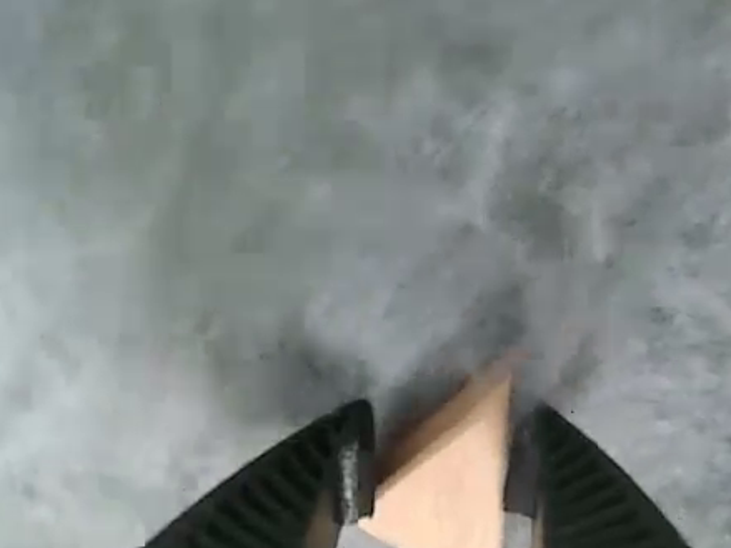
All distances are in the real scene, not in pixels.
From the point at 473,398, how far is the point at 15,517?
8.3 centimetres

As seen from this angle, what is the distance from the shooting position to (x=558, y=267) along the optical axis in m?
0.107

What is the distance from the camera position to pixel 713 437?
0.118m

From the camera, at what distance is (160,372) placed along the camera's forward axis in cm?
12.0

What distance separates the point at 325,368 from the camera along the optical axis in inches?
4.61

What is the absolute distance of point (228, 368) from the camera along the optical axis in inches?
4.67

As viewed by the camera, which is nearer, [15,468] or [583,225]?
[583,225]

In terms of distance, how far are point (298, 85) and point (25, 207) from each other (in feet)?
0.141

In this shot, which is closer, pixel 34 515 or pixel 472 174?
pixel 472 174

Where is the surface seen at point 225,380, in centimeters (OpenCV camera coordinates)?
(-2.2, 1.7, 12.0)

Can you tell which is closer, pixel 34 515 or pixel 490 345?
pixel 490 345

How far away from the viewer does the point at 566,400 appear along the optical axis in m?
0.117

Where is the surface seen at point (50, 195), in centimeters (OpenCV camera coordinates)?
(-4.3, -1.1, 10.9)

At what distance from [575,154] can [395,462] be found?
5.5 centimetres

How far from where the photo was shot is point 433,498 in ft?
0.382

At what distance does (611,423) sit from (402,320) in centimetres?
3.9

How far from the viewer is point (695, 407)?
116mm

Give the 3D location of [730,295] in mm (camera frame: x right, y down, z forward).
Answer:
(54, 3, 107)

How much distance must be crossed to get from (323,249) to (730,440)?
0.239 ft

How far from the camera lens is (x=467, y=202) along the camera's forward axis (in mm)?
103

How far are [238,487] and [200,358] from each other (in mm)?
24
